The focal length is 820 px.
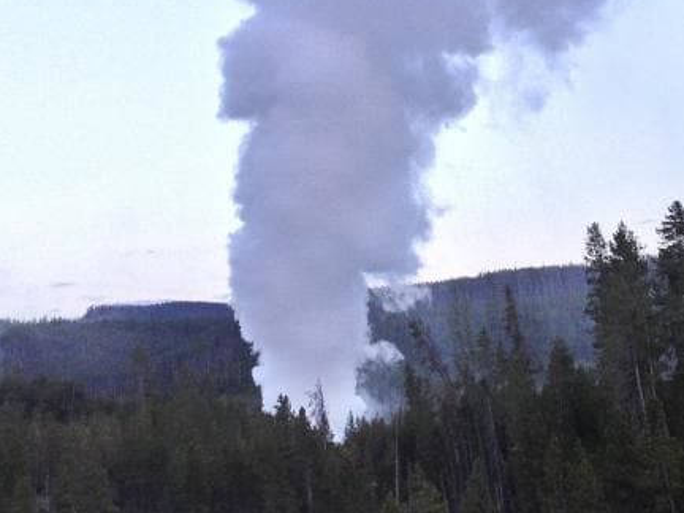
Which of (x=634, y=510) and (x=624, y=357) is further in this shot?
(x=624, y=357)

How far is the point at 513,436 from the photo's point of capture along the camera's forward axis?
195 ft

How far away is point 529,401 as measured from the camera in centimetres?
5986

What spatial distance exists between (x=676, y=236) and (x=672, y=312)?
6.87 meters

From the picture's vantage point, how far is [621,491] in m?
43.6

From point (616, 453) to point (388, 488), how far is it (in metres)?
33.4

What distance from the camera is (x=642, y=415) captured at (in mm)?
52807

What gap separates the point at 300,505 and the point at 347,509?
32.9ft

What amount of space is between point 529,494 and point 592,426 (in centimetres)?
659

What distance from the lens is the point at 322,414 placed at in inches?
2828

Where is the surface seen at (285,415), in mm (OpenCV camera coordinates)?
(-4804, 13616, 70419)

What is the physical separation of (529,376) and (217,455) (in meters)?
31.1

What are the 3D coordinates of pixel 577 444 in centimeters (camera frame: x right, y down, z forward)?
(1416, 1129, 4939)

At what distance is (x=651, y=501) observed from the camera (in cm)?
4168

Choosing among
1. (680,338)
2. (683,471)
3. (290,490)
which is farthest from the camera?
(290,490)

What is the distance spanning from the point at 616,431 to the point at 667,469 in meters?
5.37

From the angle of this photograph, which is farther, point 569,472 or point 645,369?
point 645,369

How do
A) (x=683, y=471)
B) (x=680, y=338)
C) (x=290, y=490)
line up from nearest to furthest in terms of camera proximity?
(x=683, y=471) < (x=680, y=338) < (x=290, y=490)

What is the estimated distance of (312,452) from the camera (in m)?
69.6

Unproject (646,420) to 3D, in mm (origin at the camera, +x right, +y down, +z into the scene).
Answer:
(17711, 9516, 47622)

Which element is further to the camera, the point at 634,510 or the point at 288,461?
the point at 288,461

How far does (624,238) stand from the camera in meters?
65.7

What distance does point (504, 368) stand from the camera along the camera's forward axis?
69.3m
